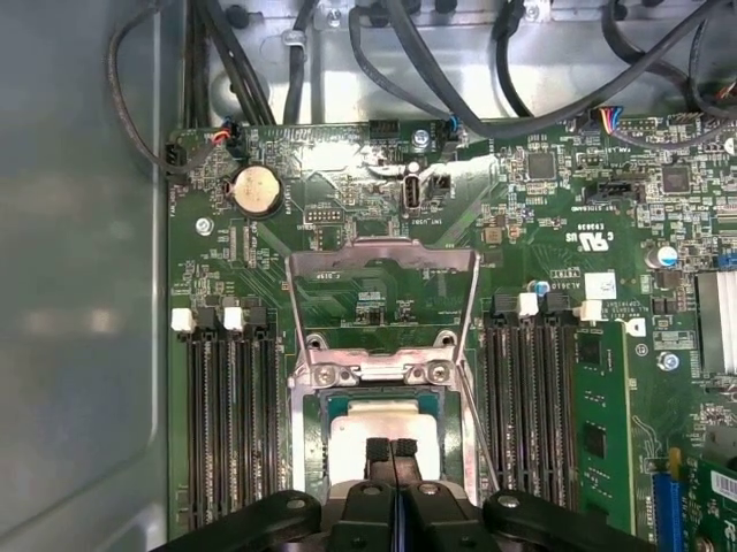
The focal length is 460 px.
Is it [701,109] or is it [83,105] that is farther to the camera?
[701,109]

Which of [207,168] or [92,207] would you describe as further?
[207,168]

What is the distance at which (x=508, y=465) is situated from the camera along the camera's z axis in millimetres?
187

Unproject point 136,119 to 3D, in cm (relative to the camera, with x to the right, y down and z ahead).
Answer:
(-9.0, -6.3, 17.7)

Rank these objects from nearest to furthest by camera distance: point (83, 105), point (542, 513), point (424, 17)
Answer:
point (542, 513), point (83, 105), point (424, 17)

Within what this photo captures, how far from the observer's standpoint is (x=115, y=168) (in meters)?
0.161

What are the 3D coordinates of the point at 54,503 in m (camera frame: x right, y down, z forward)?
(-0.087, 0.062, 0.127)

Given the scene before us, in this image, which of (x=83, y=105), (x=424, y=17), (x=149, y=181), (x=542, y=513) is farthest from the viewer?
(x=424, y=17)

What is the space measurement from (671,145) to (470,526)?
0.575 ft

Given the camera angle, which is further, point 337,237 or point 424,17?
point 424,17

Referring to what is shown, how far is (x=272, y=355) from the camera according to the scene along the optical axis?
190 mm

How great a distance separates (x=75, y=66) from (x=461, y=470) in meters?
0.199

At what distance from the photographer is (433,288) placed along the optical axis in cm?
19.4

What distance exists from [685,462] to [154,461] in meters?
0.209

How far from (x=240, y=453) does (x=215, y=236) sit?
9.2cm

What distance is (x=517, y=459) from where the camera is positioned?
18.7 centimetres

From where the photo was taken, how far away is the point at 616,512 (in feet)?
0.526

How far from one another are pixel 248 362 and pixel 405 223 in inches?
3.48

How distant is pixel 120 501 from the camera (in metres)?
0.159

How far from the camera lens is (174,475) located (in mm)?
188

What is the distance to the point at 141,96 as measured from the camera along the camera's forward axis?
181mm

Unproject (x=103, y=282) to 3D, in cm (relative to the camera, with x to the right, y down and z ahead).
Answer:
(-8.8, 0.0, 15.2)

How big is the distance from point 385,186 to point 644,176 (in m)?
0.112
